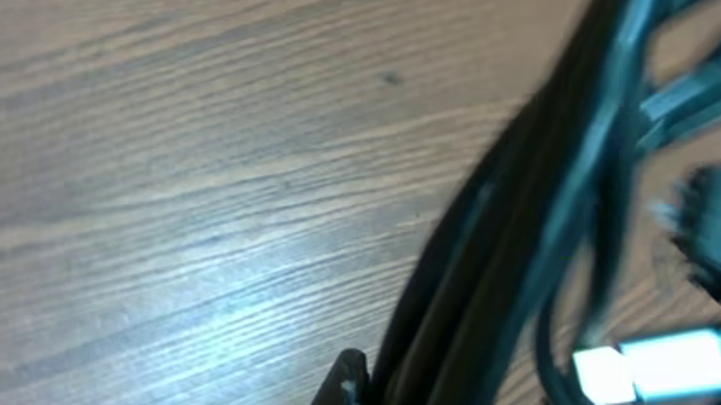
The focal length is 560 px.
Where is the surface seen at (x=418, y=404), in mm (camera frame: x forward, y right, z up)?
(77, 8, -27)

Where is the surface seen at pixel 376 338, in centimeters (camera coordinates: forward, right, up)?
(33.3, 1.0, -7.9)

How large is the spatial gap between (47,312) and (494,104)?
1.034 feet

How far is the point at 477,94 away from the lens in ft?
1.373

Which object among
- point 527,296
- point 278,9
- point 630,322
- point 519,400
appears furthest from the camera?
point 278,9

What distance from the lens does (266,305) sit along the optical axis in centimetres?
32.5

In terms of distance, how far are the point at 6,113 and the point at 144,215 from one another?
0.326 feet

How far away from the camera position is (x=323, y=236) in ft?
1.145

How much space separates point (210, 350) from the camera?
0.310 meters

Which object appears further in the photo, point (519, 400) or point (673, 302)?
point (673, 302)

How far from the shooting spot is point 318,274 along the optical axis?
33.9 cm

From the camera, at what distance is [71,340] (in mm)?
297

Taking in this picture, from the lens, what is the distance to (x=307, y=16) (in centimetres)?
40.9

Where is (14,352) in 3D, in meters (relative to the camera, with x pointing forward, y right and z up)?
(0.290, -0.170, -0.074)

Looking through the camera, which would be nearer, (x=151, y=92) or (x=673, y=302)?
(x=151, y=92)

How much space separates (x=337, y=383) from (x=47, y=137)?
12.38 inches

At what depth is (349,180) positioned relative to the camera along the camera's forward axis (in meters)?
0.367

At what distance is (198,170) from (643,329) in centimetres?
31.1

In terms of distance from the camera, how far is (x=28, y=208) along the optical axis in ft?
1.038

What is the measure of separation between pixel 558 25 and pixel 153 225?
0.360m

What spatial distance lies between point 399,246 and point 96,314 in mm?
174

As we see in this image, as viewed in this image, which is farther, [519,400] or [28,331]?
[519,400]

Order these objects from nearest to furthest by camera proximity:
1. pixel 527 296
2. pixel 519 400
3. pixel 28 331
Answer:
pixel 527 296
pixel 28 331
pixel 519 400
